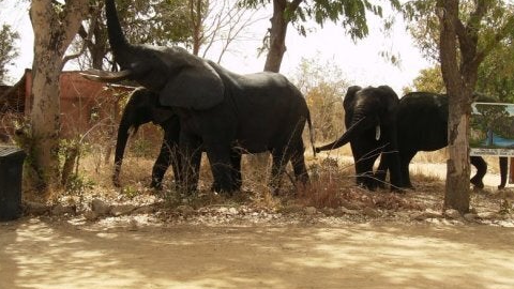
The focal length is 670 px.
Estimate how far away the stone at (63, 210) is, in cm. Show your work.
Endpoints: (51, 209), (76, 211)
Physical size ~ 36.6 cm
Size in pixels = sqrt((76 - 51)**2 + (211 - 209)**2) = 25 px
Depth = focal length * physical size / size in pixels = 670 * 36.6 / 25 = 980.9 cm
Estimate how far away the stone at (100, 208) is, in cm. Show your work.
Endpoints: (90, 207), (111, 207)
Physical size ~ 30.1 cm
Size in pixels = 111 - 90 = 21 px
Depth = focal length * physical size / size in pixels = 670 * 30.1 / 21 = 960.3 cm
